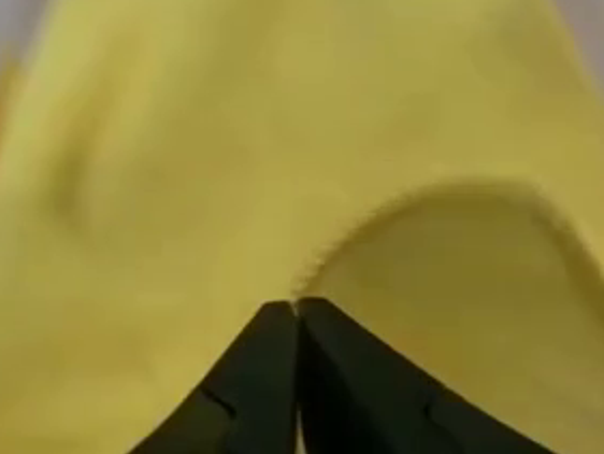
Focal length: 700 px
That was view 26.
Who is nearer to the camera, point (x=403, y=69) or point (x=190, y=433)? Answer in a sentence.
When point (x=403, y=69) and point (x=190, y=433) are compared by distance to the camera, the closer is point (x=190, y=433).
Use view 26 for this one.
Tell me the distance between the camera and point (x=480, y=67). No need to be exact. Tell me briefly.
The distance between the lens and point (x=480, y=67) is 0.20 metres.
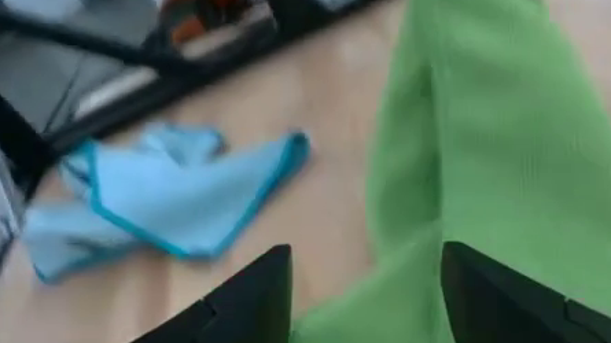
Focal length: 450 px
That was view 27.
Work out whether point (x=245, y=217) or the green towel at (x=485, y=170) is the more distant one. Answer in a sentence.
For point (x=245, y=217) versus the green towel at (x=485, y=170), the deeper object is point (x=245, y=217).
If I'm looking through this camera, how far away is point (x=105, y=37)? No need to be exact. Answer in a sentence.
Seen from the camera, point (x=105, y=37) lies at a depth of 0.48 metres.
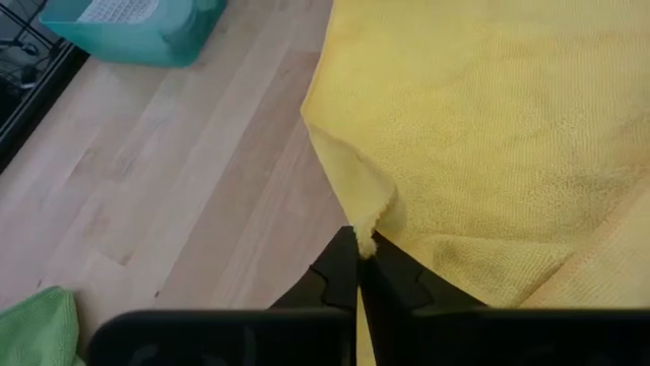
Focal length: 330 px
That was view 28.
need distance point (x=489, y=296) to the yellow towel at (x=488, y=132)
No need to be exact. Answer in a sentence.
The distance of point (x=489, y=296) from the yellow towel at (x=488, y=132) is about 0.10 metres.
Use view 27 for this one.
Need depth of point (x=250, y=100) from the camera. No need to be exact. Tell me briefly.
The distance between the lens and point (x=250, y=100) is 0.47 metres.
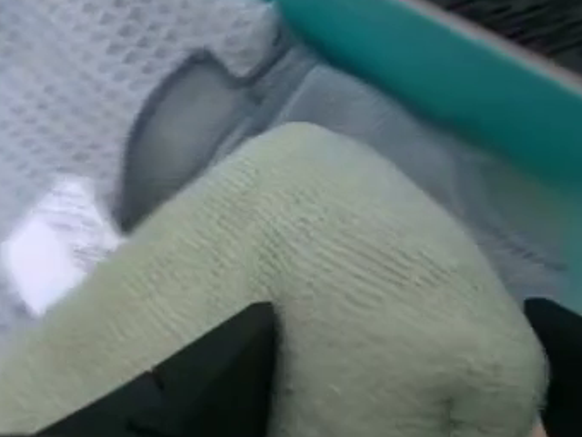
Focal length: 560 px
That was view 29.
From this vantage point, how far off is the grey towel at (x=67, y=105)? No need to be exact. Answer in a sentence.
The distance between the lens and the grey towel at (x=67, y=105) is 0.20 metres.
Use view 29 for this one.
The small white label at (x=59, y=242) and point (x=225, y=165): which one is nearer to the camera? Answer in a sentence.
Measured from the camera, the closer of the small white label at (x=59, y=242) and point (x=225, y=165) is point (x=225, y=165).
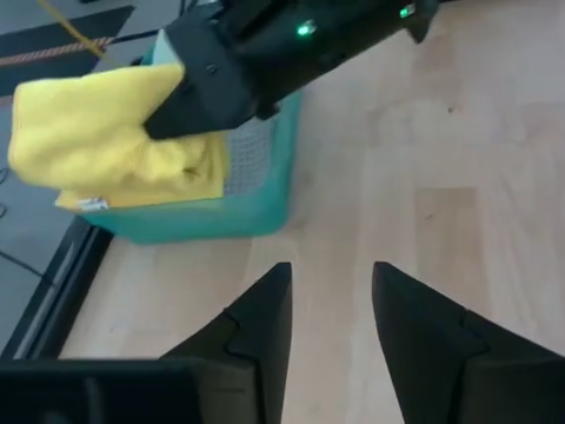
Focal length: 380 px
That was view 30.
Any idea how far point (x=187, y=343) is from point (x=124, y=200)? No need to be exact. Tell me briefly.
The distance separating point (x=187, y=343) and point (x=124, y=200) is roughly 0.27 metres.
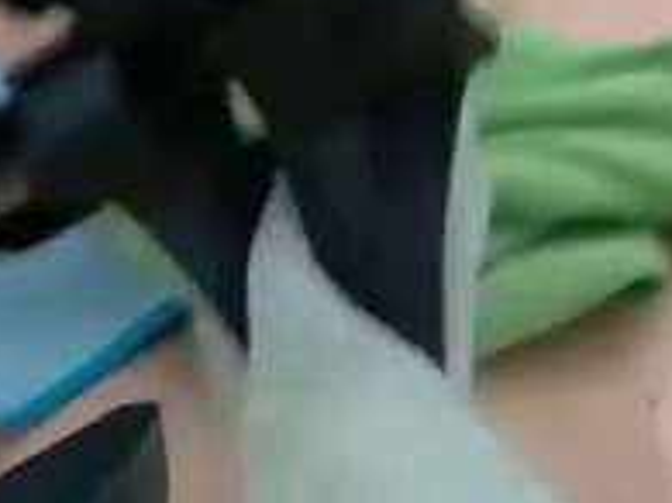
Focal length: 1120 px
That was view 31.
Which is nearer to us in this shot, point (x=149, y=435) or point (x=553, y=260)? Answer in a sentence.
Between point (x=149, y=435) and point (x=553, y=260), the lens is nearest to point (x=149, y=435).
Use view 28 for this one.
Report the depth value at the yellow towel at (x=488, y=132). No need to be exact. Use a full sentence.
The camera's distance to the yellow towel at (x=488, y=132) comes out to 0.22 metres.
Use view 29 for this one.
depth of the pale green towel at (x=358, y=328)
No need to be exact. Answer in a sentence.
The pale green towel at (x=358, y=328) is at a depth of 0.10 metres.
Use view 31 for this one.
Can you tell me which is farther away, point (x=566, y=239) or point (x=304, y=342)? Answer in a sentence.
Of point (x=566, y=239) and point (x=304, y=342), the more distant from the viewpoint is point (x=566, y=239).
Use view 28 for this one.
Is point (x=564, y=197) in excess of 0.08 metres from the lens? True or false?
true
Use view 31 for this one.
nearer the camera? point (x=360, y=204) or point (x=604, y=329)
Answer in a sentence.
Point (x=360, y=204) and point (x=604, y=329) differ in depth, and the closer of them is point (x=360, y=204).
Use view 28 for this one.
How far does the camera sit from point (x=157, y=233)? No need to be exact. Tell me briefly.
Point (x=157, y=233) is at a depth of 0.29 metres.
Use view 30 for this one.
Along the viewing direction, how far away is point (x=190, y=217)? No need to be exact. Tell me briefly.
From the lens, point (x=190, y=217) is about 0.32 metres away.
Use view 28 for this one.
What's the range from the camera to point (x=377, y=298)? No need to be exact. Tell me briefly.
The depth of point (x=377, y=298) is 0.08 metres.
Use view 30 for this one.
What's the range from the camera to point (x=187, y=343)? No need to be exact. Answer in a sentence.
Relative to the camera, point (x=187, y=343) sits at a depth of 0.06 metres.
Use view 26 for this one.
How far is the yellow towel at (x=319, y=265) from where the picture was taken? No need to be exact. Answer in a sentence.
Measured from the camera, the yellow towel at (x=319, y=265) is 0.20 metres away.
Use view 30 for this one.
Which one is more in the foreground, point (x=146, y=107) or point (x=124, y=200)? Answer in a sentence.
Point (x=146, y=107) and point (x=124, y=200) differ in depth, and the closer of them is point (x=146, y=107).
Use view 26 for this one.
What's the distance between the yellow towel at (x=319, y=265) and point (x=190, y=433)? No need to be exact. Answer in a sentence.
The segment joining the yellow towel at (x=319, y=265) and point (x=190, y=433) has a length of 0.13 metres.
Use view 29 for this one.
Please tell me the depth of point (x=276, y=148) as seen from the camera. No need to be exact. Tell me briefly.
The camera's distance to point (x=276, y=148) comes out to 0.13 metres.
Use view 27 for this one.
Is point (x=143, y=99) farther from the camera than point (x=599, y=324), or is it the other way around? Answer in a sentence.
Between point (x=143, y=99) and point (x=599, y=324), the more distant from the lens is point (x=143, y=99).
